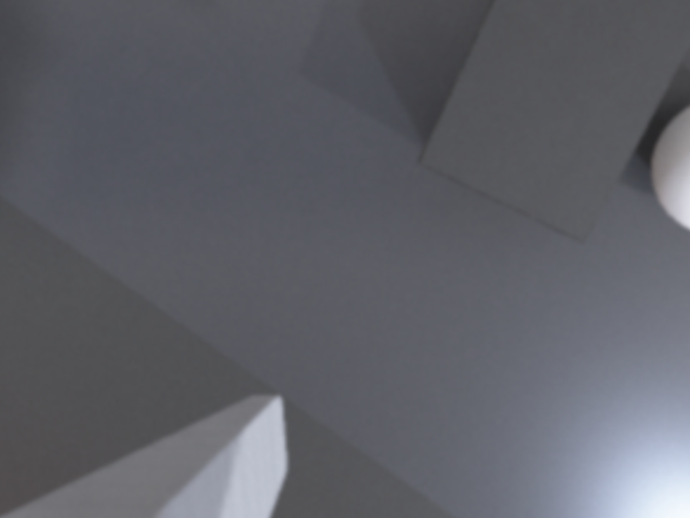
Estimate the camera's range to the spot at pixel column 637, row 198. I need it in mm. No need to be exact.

about 214 mm

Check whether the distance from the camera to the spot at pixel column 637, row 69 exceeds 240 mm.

no

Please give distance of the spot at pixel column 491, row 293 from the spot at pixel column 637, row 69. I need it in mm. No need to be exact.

about 90 mm

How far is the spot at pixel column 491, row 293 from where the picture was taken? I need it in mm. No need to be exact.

about 230 mm

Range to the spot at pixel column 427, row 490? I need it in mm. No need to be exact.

about 252 mm

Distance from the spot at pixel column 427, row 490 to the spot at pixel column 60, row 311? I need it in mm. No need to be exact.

about 143 mm

